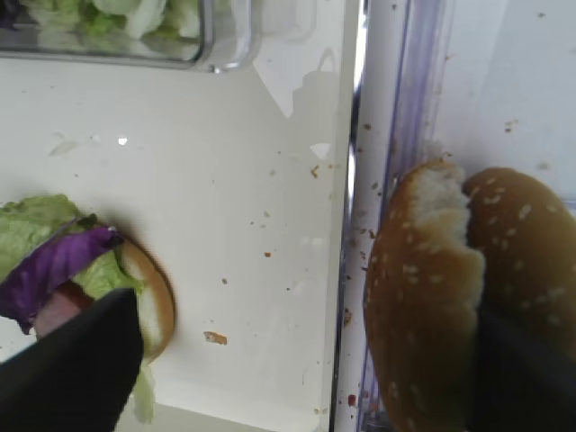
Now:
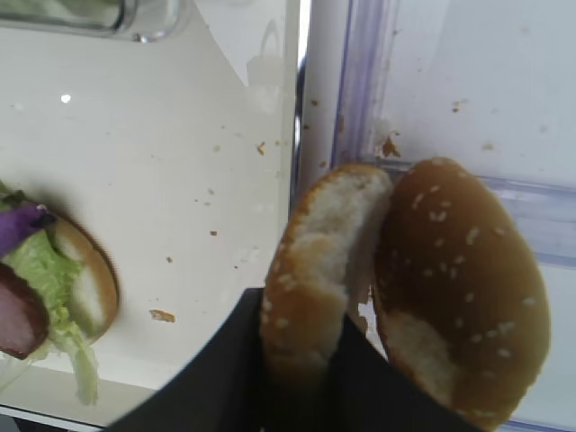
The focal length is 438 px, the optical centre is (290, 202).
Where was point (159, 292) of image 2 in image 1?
[214, 313]
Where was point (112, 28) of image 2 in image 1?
[191, 61]
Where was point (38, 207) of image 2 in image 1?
[109, 229]
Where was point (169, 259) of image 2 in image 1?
[224, 281]
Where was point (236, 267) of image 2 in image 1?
[288, 289]
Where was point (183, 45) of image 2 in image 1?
[244, 77]
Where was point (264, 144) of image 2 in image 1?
[318, 167]
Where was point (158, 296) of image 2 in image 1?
[213, 317]
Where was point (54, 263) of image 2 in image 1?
[120, 282]
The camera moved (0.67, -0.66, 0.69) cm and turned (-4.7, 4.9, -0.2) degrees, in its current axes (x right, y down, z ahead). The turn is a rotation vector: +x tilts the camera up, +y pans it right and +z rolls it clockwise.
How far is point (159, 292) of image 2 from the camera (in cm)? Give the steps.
Match in image 1: (214, 313)
Lens distortion: small
Corrected for the turn = (214, 313) rotated by (4.7, -4.9, 0.2) degrees = (176, 277)
Shift in x = 176 - 159 = 17 px
Pixels from centre = 176 - 290 = -114 px
Depth = (focal length * move right - pixels from centre * move ahead) / shift = (438 * 0.67 - (-114) * 0.69) / 17 = (293.46 - (-78.66)) / 17 = 372.12 / 17 = 21.9 cm
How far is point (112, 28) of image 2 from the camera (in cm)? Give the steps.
Match in image 1: (191, 61)
Lens distortion: small
Corrected for the turn = (191, 61) rotated by (4.7, -4.9, 0.2) degrees = (148, 16)
Shift in x = 148 - 112 = 36 px
Pixels from centre = 148 - 290 = -142 px
Depth = (focal length * move right - pixels from centre * move ahead) / shift = (438 * 0.67 - (-142) * 0.69) / 36 = (293.46 - (-97.98)) / 36 = 391.44 / 36 = 10.9 cm
